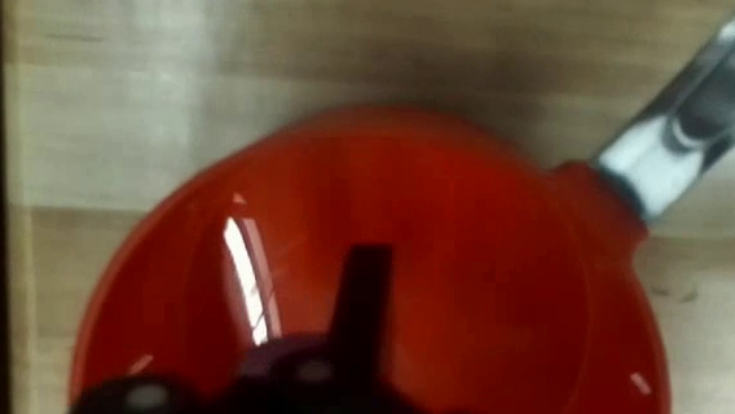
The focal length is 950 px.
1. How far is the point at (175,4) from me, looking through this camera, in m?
Around 0.180 m.
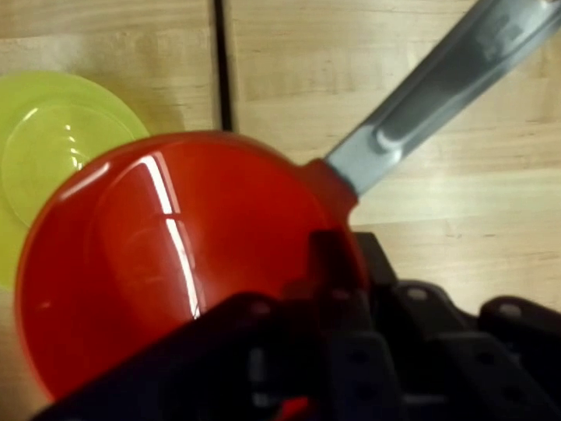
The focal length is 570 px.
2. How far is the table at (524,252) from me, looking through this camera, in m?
Around 0.363 m.
